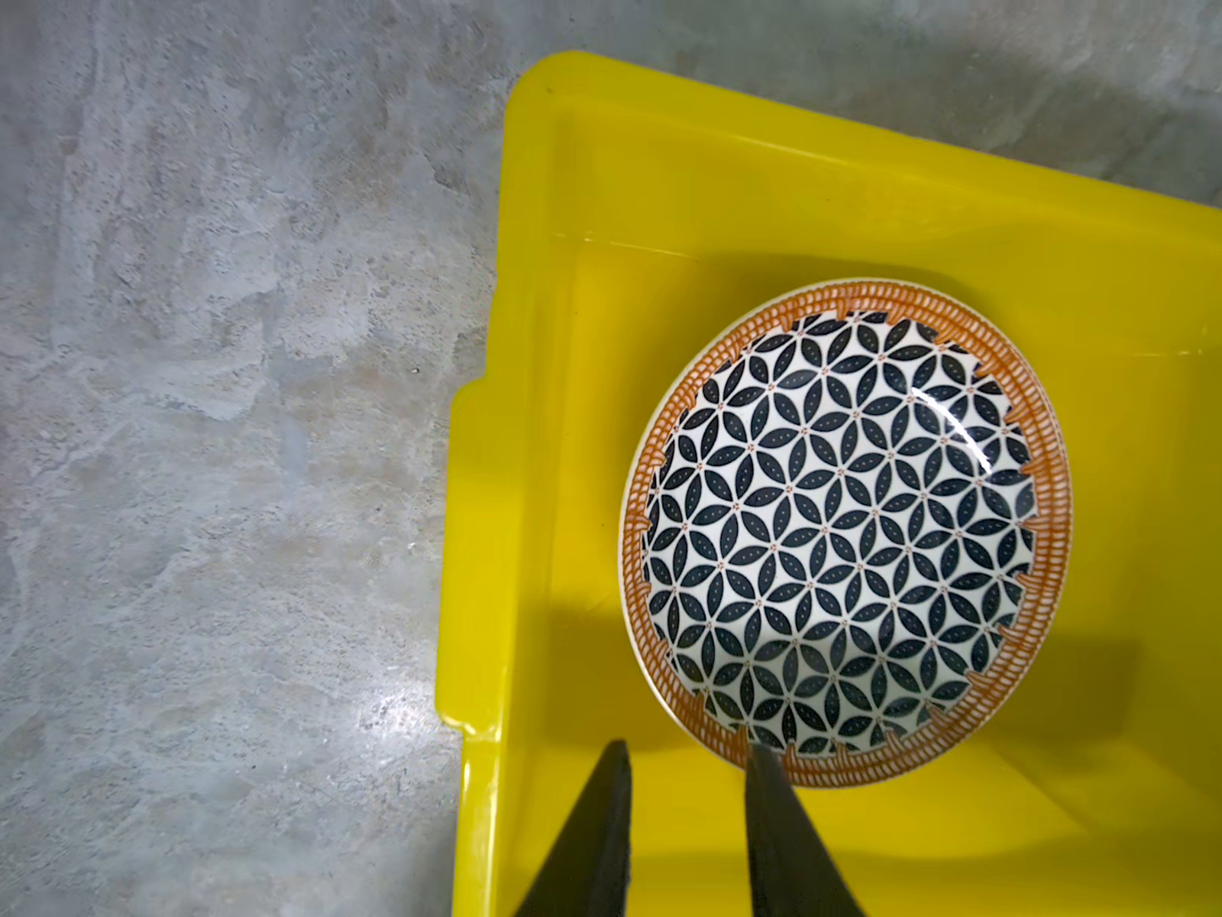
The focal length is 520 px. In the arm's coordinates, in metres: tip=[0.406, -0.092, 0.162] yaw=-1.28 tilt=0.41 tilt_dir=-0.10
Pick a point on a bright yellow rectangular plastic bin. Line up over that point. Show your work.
Bright yellow rectangular plastic bin: at (755, 159)
Going straight down, the gripper lands at: (634, 589)
Gap right in the image ~ 0.031 m
Gap up in the image ~ 0.127 m
Image right, in the arm's axes = (cos(yaw), sin(yaw)) = (cos(-1.28), sin(-1.28)) = (0.287, -0.958)
Image up, in the arm's axes = (-sin(yaw), cos(yaw)) = (0.958, 0.287)
Move = gap right * image right + gap up * image up = 0.031 * (0.287, -0.958) + 0.127 * (0.958, 0.287) = (0.131, 0.007) m
Target = tip + move = (0.406, -0.092) + (0.131, 0.007) = (0.537, -0.085) m
Length of the move = sqrt(0.131**2 + 0.007**2) = 0.131 m
Lined up before the move (within 0.02 m)? 0.131 >= 0.02, so no
